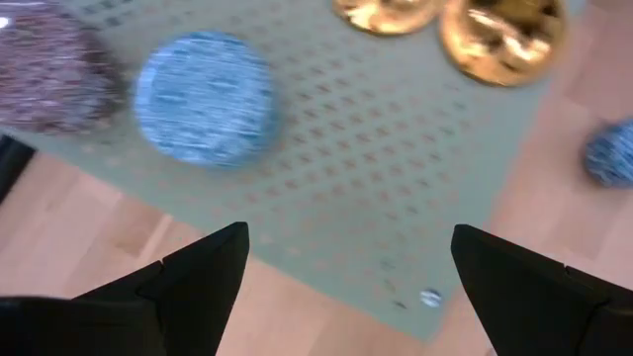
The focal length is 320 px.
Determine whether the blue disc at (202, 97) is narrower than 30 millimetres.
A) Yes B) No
B

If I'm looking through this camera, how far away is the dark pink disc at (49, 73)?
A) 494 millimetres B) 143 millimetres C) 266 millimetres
B

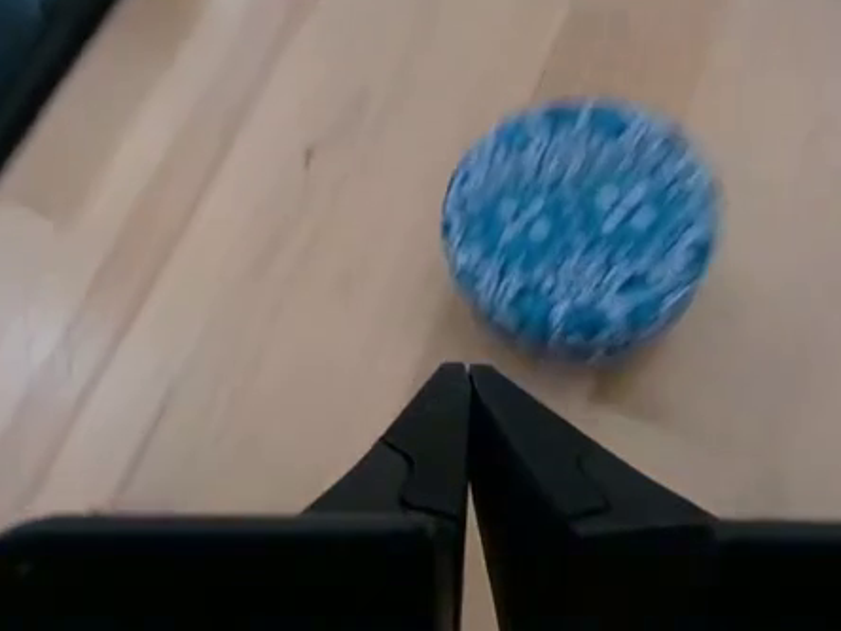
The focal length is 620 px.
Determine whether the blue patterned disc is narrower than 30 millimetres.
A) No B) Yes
A

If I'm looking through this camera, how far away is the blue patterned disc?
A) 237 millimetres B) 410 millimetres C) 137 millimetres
C

